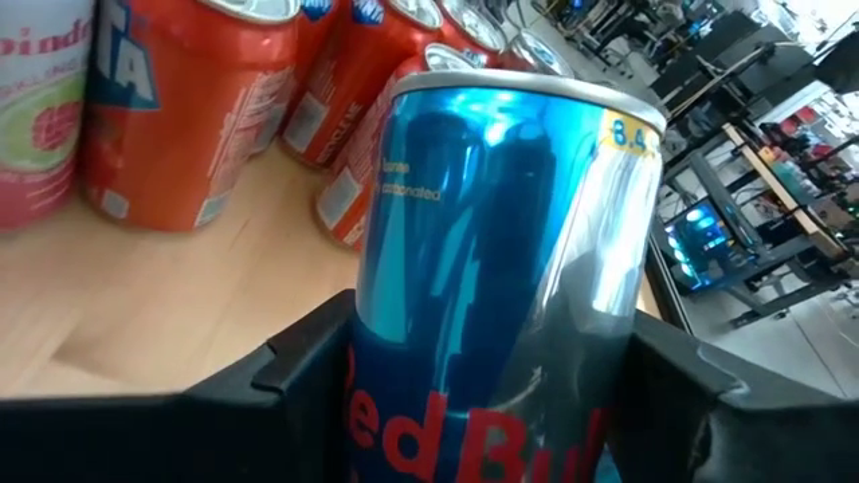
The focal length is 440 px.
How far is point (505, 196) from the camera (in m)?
0.067
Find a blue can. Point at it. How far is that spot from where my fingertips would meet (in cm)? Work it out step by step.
Where the fingertips would meet: at (471, 315), depth: about 10.9 cm
Blue can: at (509, 242), depth: about 6.7 cm
Ahead = object depth - fingertip depth = 6.7 - 10.9 = -4.2 cm
Right of the fingertips: about 0.2 cm
Down from the fingertips: about -1.8 cm
Distance = sqrt(ahead^2 + right^2 + down^2) = sqrt((-4.2)^2 + 0.2^2 + (-1.8)^2) = 4.6 cm
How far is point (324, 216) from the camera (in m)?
0.270
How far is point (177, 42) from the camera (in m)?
0.141
